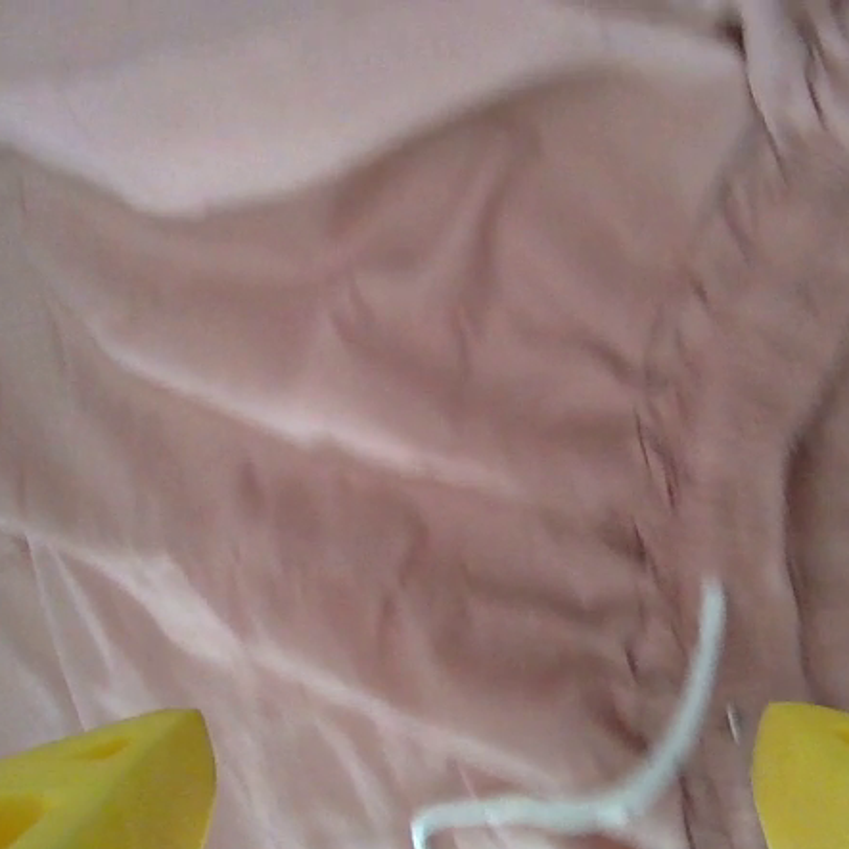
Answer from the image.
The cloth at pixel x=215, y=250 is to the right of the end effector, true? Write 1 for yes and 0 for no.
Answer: 0
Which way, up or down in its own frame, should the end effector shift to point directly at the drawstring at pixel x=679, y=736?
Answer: down
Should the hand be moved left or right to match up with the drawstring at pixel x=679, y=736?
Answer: right
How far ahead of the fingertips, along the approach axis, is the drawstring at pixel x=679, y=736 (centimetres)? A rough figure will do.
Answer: 10cm
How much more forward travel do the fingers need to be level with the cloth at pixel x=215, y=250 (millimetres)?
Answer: 224mm
